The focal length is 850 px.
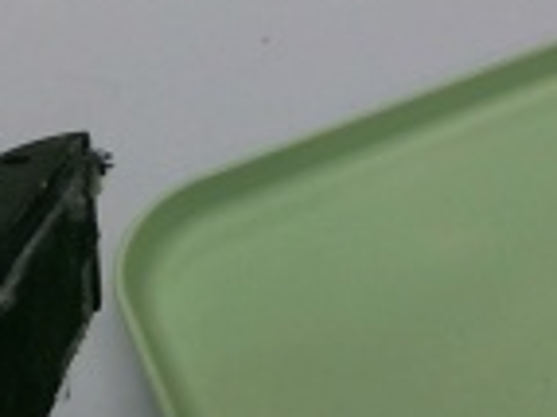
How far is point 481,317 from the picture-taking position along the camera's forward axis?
22.1cm

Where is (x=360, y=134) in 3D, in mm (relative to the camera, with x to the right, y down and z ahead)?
(26, -24, 264)

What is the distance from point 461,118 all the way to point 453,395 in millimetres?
100

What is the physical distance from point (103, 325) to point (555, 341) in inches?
4.64

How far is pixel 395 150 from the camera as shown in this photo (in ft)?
0.872

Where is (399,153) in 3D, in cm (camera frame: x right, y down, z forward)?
(3.8, -1.7, 26.5)

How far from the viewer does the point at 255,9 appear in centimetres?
32.9

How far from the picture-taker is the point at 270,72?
0.301 meters

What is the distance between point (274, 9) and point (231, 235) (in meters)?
0.119

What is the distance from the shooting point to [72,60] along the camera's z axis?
0.315 meters

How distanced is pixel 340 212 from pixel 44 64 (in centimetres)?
13.6

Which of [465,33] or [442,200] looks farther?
[465,33]

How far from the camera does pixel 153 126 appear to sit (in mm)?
286

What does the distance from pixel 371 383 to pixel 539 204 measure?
7.7cm

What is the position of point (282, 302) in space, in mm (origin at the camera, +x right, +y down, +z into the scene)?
(1, 25, 230)

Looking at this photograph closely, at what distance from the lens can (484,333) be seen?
0.218 m

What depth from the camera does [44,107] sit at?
0.297m

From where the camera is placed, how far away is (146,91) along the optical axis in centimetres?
29.9

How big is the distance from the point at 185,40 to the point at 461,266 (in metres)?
0.146
